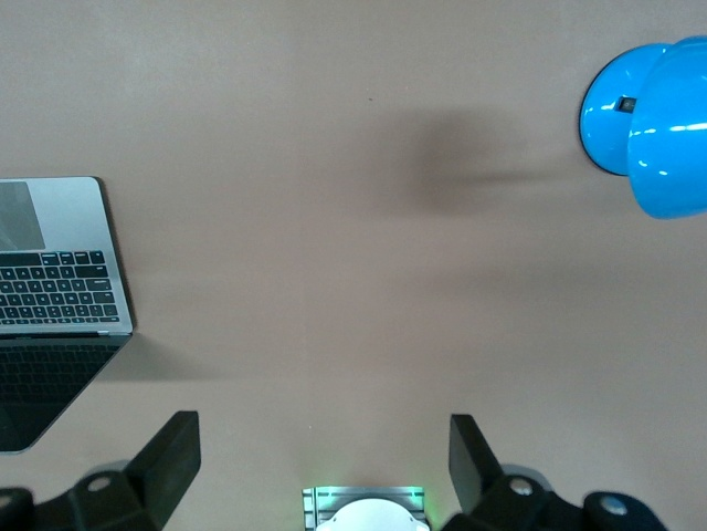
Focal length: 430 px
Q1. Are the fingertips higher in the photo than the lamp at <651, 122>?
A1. No.

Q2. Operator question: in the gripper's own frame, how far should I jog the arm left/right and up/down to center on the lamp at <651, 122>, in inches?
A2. The gripper should go 7.7 in right and 5.4 in up.

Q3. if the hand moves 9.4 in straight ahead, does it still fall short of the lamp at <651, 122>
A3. No.

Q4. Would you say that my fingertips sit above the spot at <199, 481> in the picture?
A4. Yes.

